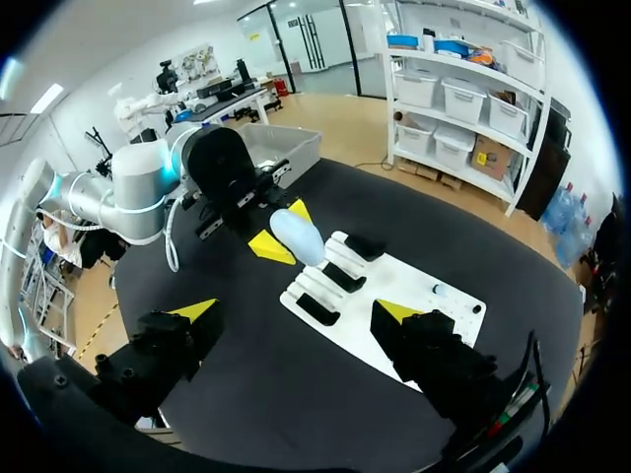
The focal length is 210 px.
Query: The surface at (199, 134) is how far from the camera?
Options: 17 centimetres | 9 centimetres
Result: 17 centimetres
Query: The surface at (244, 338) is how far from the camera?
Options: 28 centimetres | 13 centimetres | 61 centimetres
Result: 28 centimetres
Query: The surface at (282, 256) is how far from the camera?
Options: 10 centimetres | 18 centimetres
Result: 18 centimetres
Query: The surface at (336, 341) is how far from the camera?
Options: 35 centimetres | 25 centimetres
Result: 25 centimetres
